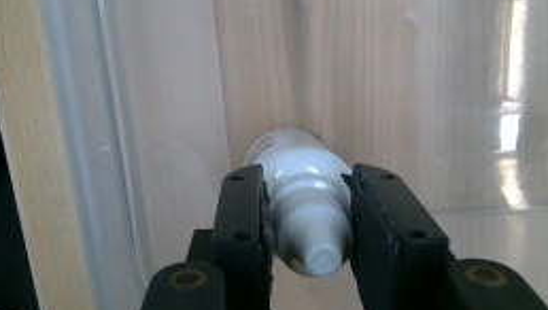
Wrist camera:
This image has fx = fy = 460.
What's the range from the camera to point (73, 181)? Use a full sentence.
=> The distance between the lens and point (73, 181) is 17.9 centimetres.
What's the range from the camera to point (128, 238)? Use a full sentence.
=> The distance between the lens and point (128, 238) is 18.3 centimetres.
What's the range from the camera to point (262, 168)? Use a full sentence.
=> The distance between the lens and point (262, 168) is 11.8 centimetres.
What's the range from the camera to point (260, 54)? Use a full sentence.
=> The distance between the lens and point (260, 54) is 16.6 centimetres.
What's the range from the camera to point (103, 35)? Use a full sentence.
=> The distance between the lens and point (103, 35) is 16.7 centimetres.
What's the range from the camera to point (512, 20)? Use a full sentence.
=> The distance between the lens and point (512, 20) is 15.9 centimetres.
